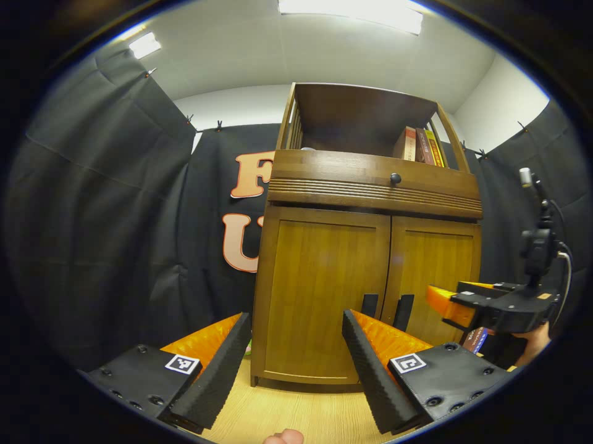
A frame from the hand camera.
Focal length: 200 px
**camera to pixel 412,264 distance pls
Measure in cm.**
~35.9 centimeters

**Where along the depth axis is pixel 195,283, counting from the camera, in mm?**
~931 millimeters

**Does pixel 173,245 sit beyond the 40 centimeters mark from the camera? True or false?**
true

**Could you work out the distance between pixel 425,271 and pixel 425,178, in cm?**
~25.2 centimeters

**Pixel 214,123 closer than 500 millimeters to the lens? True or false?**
false

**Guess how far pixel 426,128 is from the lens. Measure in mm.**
~651 millimeters

